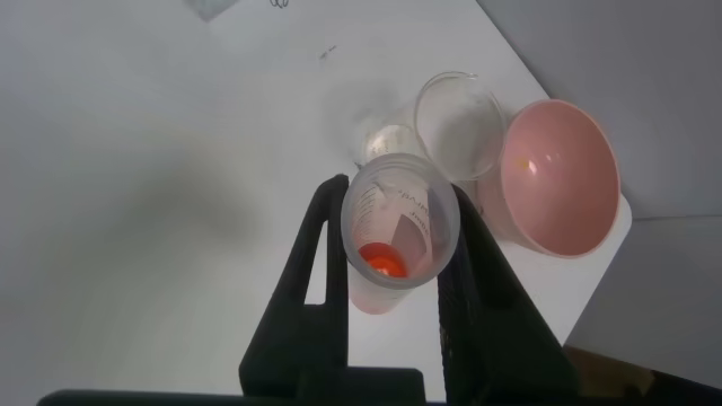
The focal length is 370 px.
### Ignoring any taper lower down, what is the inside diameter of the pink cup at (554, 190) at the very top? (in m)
0.143m

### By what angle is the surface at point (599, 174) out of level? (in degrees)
70°

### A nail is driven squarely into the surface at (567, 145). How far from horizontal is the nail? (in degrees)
27°

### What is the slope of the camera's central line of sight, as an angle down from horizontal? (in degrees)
68°

